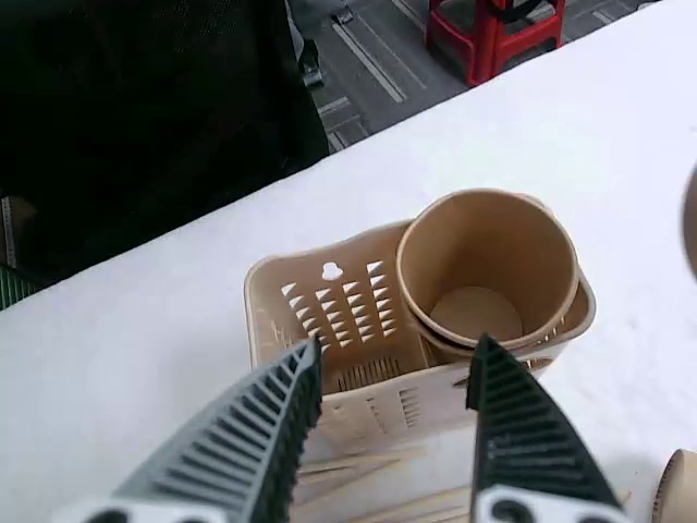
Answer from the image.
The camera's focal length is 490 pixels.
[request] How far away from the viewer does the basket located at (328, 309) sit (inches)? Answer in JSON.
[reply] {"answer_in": 11.5}
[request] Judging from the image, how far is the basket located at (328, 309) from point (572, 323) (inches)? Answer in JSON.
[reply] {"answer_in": 5.3}
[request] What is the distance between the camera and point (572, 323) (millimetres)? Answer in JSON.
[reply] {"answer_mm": 209}
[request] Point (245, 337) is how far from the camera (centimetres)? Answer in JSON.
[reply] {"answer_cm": 39.5}
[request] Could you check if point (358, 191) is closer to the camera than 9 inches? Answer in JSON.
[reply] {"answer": false}
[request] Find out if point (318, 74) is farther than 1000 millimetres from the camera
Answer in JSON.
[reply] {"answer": false}
